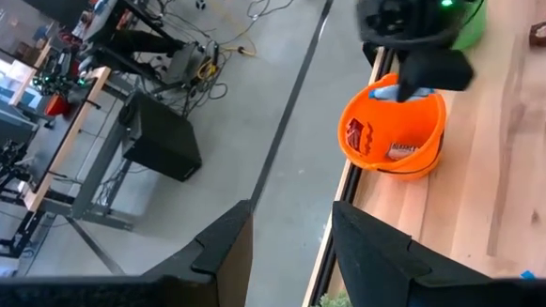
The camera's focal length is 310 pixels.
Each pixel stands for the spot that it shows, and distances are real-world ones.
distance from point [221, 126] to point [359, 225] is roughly 2.54 m
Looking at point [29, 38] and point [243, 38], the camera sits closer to point [243, 38].
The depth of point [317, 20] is 2.35 m.
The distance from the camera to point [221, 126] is 2.57 m.
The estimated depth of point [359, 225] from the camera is 0.08 m.
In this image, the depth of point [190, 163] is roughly 2.43 m.
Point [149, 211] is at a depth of 2.73 m.
